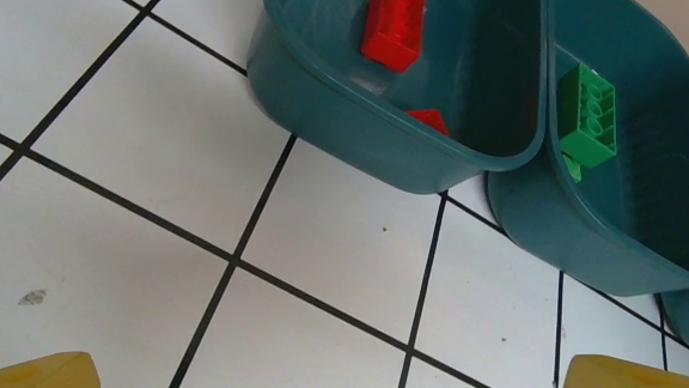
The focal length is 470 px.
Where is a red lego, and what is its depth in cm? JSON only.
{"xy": [396, 4], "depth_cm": 30.4}
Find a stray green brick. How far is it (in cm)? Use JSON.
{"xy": [585, 94], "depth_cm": 30.4}
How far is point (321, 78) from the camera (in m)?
0.199
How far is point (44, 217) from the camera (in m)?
0.188
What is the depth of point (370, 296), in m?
0.241
